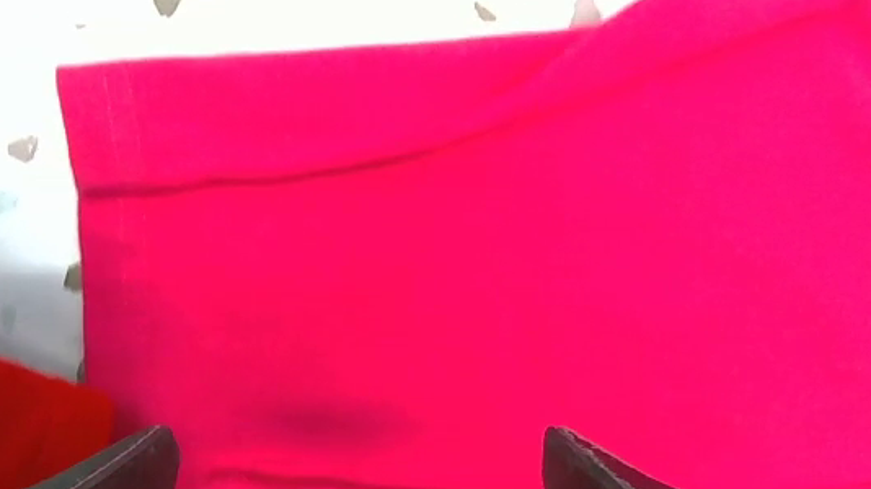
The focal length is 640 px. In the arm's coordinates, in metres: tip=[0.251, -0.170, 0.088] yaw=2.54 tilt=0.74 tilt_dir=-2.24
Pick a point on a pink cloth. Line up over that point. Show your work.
Pink cloth: pixel (375, 264)
Spot straight below the gripper: (352, 385)
Gap right in the image ≈ 0.008 m
Gap up in the image ≈ 0.042 m
Image right, in the arm's axes = (cos(yaw), sin(yaw)) = (cos(2.54), sin(2.54)) = (-0.824, 0.566)
Image up, in the arm's axes = (-sin(yaw), cos(yaw)) = (-0.566, -0.824)
Move = gap right × image right + gap up × image up = 0.008 × (-0.824, 0.566) + 0.042 × (-0.566, -0.824) = (-0.030, -0.030) m
Target = tip + move = (0.251, -0.170) + (-0.030, -0.030) = (0.221, -0.200) m
Length of the move = √((-0.030)² + (-0.030)²) = 0.042 m
Lined up before the move (within 0.02 m)? 0.042 ≥ 0.02, so no
